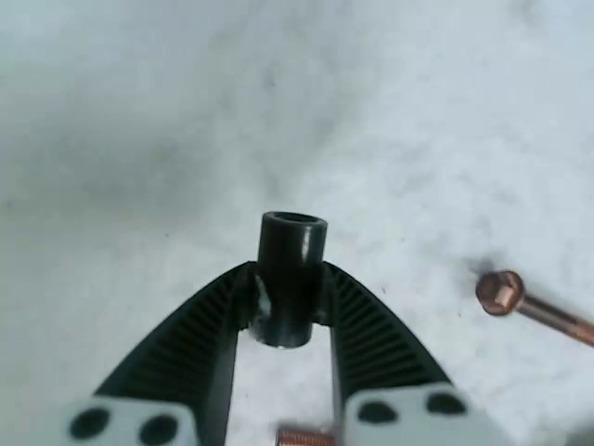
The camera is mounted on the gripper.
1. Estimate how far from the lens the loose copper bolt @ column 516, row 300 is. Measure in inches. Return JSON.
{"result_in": 6.2}
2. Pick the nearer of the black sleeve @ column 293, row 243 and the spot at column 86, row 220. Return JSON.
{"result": "black sleeve @ column 293, row 243"}
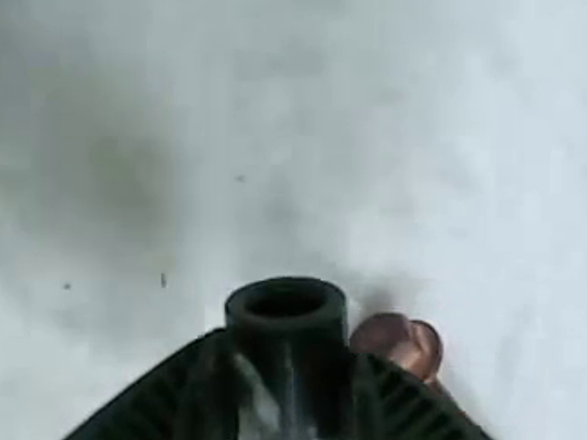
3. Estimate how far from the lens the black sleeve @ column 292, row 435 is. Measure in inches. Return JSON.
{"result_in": 4.7}
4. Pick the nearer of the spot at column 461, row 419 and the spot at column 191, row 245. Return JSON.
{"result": "spot at column 461, row 419"}
